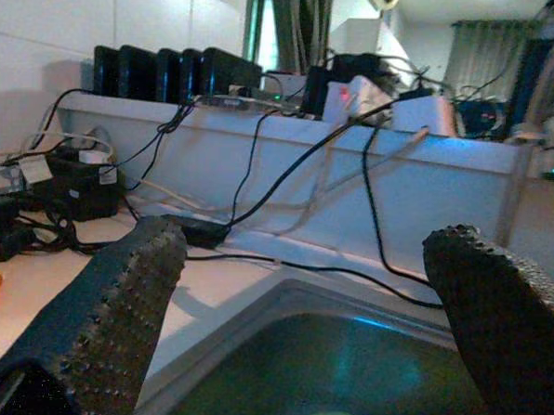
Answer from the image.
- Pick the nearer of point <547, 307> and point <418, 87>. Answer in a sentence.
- Measured from the camera, the closer of point <547, 307> and point <418, 87> is point <547, 307>.
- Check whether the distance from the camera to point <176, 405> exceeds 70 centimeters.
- No.
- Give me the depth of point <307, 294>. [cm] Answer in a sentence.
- Point <307, 294> has a depth from the camera of 50.6 centimeters.
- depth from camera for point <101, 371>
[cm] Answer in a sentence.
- The distance between the lens and point <101, 371> is 6.0 centimeters.
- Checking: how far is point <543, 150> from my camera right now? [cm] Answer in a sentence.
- Along the camera's viewing axis, point <543, 150> is 26.0 centimeters out.
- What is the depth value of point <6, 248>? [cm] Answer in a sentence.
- From where the picture was taken, point <6, 248> is about 51.0 centimeters away.
